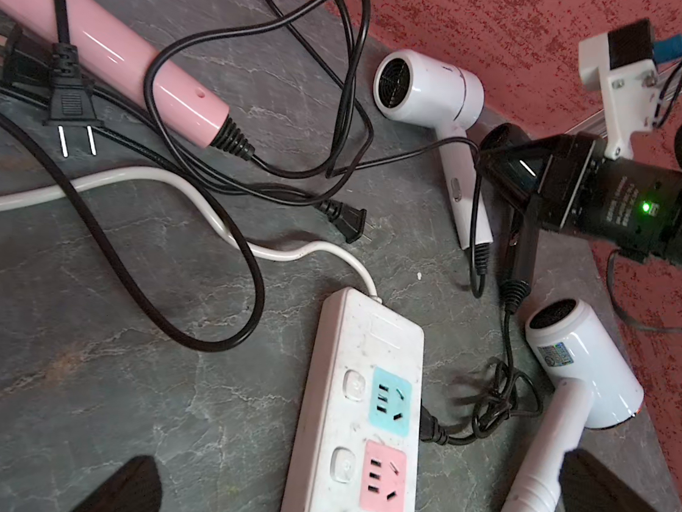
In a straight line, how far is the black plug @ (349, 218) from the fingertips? about 24.4 cm
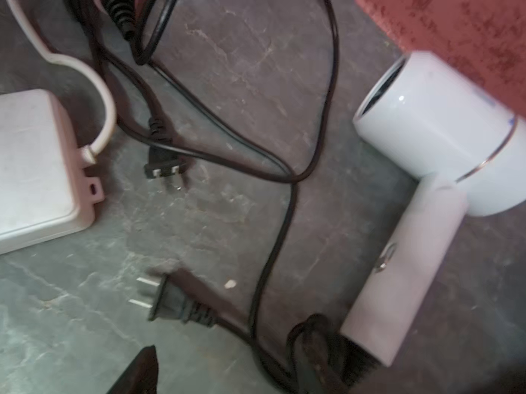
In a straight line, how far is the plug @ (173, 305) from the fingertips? about 6.6 cm
